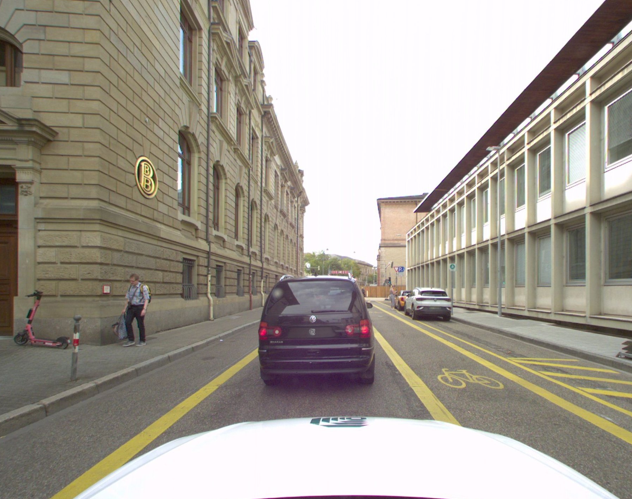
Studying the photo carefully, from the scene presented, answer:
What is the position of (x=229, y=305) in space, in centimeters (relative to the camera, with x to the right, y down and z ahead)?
(-449, 294, 1806)

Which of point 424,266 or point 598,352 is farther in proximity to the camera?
point 424,266

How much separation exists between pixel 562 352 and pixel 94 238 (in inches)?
469

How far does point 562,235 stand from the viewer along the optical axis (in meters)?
13.1

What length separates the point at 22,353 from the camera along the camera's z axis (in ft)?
23.5

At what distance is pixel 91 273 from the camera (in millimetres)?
8514

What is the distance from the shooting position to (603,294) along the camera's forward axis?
1078 cm

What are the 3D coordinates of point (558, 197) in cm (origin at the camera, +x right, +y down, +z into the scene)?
(954, -198, 1326)

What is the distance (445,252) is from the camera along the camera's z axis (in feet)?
93.9

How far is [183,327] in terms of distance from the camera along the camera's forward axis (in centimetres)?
1264

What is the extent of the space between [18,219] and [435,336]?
11.9 m

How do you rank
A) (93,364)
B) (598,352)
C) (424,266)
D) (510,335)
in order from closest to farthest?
1. (93,364)
2. (598,352)
3. (510,335)
4. (424,266)

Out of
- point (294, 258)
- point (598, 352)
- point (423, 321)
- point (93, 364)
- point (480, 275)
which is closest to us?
point (93, 364)

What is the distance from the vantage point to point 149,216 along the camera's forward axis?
36.2 feet

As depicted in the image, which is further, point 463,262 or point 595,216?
point 463,262

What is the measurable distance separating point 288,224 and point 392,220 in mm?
30747

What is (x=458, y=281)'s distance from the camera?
24.5m

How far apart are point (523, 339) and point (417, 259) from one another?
2879cm

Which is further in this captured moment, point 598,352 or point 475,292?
point 475,292

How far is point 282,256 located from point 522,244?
978 inches

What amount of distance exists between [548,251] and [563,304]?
2440mm

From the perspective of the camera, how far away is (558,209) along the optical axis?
43.3 ft

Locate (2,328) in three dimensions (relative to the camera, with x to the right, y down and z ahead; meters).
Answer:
(-7.89, 2.00, 8.95)
